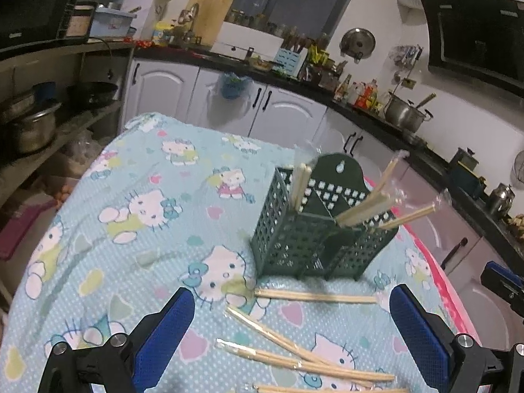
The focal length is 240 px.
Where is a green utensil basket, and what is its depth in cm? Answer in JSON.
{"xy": [300, 243], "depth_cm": 28.7}
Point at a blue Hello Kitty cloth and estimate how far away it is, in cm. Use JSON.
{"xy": [162, 215], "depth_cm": 31.3}
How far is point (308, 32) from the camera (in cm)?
150.2
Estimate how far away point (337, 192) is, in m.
0.340
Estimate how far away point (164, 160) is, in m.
0.427
